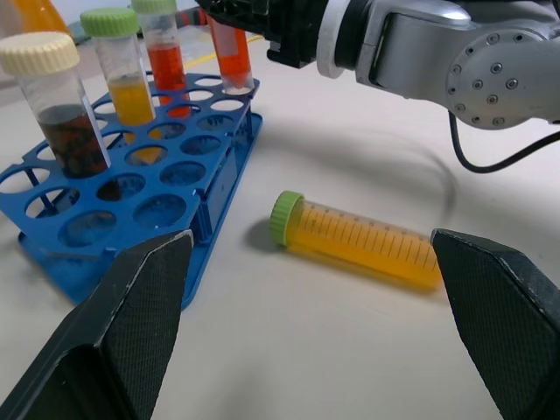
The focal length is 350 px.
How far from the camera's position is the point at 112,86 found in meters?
0.248

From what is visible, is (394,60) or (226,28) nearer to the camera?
(394,60)

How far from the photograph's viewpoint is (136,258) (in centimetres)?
7.4

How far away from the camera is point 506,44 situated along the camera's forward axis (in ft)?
0.592

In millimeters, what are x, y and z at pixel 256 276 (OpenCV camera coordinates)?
(-14, 39, 209)

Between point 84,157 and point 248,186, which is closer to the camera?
point 84,157

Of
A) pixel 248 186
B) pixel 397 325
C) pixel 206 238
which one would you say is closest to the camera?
pixel 397 325

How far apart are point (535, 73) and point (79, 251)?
249mm

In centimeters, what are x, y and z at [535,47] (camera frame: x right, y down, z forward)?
(13.0, -8.4, 17.5)

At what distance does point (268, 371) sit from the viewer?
16.3 centimetres

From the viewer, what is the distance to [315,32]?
0.231m

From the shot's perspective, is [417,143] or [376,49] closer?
[376,49]

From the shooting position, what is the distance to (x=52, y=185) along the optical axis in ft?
0.683

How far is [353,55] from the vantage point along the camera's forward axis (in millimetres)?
228

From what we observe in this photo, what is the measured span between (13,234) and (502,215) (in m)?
0.343

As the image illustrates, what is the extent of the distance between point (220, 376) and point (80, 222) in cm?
11.3

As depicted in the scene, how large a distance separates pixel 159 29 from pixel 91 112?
12.3cm

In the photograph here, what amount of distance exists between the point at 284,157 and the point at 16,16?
495 millimetres

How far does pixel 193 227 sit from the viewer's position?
217 mm

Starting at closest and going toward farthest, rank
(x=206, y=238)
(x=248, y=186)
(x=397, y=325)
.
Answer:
(x=397, y=325)
(x=206, y=238)
(x=248, y=186)

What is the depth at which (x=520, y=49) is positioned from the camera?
17.9cm

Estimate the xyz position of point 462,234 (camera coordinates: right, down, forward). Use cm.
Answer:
(4.8, 0.6, 9.2)
